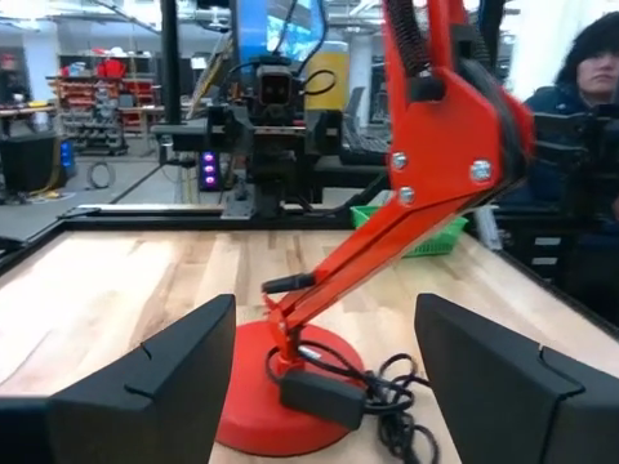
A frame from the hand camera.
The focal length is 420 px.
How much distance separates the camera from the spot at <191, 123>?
1121mm or so.
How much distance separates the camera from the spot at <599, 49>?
1144mm or so.
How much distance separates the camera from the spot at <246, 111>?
547mm or so.
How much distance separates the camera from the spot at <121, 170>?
4536mm or so.
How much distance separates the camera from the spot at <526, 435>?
66mm or so.
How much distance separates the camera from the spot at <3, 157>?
3427mm or so.
